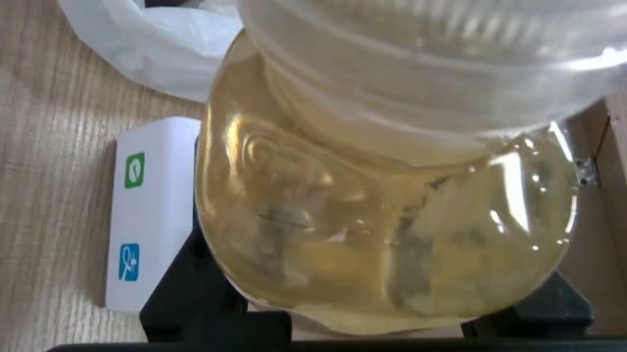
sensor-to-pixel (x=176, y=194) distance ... 5.9 inches
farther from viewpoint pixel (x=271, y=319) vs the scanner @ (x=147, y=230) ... The scanner @ (x=147, y=230)
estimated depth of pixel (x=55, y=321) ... 5.8 inches
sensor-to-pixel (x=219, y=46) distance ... 6.7 inches
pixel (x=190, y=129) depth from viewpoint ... 6.3 inches
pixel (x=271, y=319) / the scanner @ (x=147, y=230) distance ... 4.3 inches
